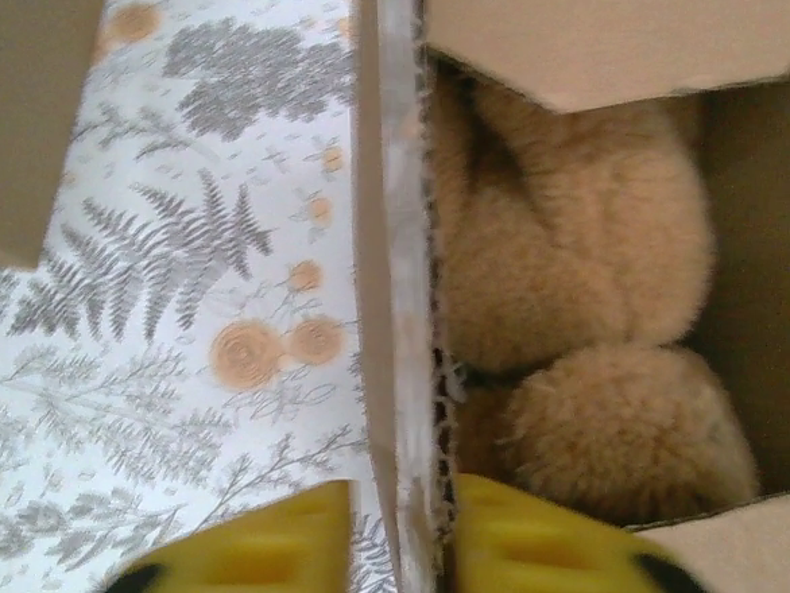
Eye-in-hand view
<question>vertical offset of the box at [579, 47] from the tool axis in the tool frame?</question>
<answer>It's 74 millimetres up.</answer>
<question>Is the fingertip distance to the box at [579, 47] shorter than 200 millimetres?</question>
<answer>Yes.</answer>
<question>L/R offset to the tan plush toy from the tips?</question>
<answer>57 millimetres right, approximately.</answer>
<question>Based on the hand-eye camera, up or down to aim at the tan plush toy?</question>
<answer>Shift up.</answer>
